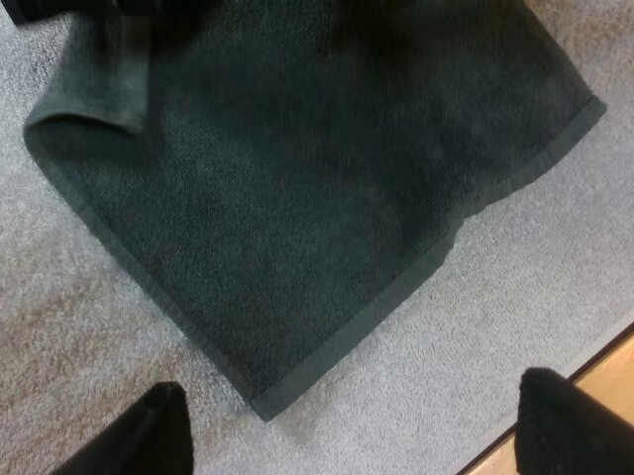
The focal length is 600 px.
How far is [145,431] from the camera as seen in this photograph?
0.079 m

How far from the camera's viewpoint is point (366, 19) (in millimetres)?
355

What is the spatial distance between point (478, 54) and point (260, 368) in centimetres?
22.6

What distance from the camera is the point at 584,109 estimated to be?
0.376m

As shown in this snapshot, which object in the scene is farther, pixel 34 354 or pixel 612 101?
pixel 612 101

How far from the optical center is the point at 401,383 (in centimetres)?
34.9

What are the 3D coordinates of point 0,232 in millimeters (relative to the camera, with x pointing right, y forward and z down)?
(-172, 317, -9)

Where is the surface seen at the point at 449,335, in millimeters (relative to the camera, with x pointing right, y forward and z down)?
(70, 355, 52)

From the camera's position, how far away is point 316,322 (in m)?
0.342

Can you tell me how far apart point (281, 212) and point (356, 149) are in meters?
0.057

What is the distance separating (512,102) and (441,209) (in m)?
0.080

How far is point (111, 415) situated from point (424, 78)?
0.258 m

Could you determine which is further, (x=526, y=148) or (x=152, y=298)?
(x=526, y=148)

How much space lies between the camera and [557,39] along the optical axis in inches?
14.75

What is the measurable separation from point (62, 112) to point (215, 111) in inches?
3.15

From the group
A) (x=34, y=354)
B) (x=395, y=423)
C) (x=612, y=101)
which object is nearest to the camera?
(x=34, y=354)

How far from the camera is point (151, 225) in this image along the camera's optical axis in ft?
1.081

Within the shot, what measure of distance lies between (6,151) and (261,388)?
0.185 metres

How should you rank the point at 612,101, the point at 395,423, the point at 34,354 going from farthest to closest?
the point at 612,101 → the point at 395,423 → the point at 34,354

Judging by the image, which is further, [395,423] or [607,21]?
[607,21]

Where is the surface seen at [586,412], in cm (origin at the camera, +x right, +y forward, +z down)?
(3.3, 7.8, 2.1)

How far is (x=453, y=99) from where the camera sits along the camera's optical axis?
0.361 meters

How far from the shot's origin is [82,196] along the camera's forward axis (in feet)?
1.066
